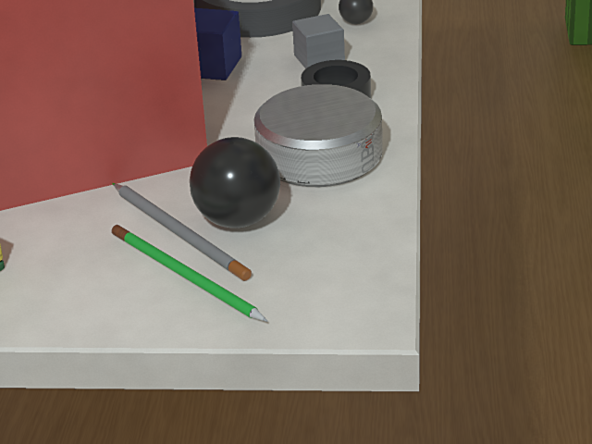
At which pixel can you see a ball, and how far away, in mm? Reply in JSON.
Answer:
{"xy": [234, 182], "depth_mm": 891}

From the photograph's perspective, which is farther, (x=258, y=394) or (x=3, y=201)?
(x=258, y=394)

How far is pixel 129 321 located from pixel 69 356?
0.041 meters

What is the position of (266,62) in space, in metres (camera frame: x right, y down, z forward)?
(-0.022, -0.121, 1.118)

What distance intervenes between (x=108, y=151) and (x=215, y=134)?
0.093 m

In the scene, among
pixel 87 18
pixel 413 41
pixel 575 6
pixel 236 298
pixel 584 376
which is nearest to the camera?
pixel 236 298

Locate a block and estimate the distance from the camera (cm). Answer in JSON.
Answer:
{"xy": [317, 40], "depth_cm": 108.9}

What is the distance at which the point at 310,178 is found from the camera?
0.956 meters

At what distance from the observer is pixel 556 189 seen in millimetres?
2537

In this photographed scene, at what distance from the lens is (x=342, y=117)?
3.179ft

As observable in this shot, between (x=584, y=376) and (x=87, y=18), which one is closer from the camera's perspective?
(x=87, y=18)

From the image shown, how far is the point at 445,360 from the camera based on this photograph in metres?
2.160

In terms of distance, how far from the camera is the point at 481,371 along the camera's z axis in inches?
84.05

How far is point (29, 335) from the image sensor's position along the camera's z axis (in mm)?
844

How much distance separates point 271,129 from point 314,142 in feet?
0.109

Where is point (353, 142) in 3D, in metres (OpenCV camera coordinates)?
(0.037, -0.051, 0.949)

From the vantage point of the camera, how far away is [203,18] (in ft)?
3.599

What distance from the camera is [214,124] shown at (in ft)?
3.415

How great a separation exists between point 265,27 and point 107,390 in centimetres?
109.5
